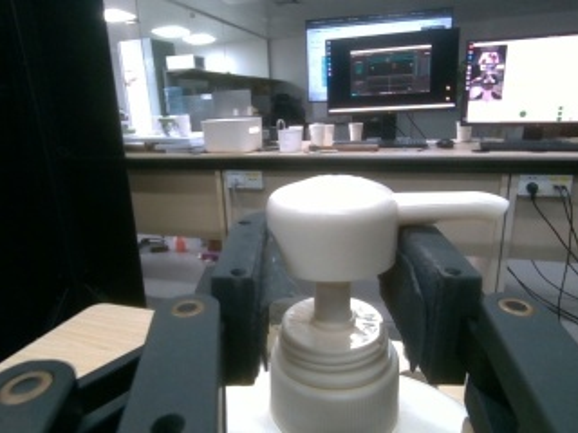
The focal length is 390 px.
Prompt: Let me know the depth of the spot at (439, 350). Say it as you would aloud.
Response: Eight centimetres

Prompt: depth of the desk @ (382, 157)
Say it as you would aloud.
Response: One hundred twenty-one centimetres

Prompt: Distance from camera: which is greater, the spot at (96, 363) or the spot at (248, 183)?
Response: The spot at (248, 183)

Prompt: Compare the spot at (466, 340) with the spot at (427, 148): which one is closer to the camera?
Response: The spot at (466, 340)

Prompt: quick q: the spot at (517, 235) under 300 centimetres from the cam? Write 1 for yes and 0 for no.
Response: 1

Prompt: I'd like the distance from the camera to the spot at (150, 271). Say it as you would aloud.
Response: Two hundred forty-one centimetres

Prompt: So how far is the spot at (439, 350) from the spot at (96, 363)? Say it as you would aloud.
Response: Fifty-eight centimetres

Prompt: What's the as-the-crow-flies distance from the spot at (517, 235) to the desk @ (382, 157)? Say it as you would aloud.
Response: Seventy-three centimetres

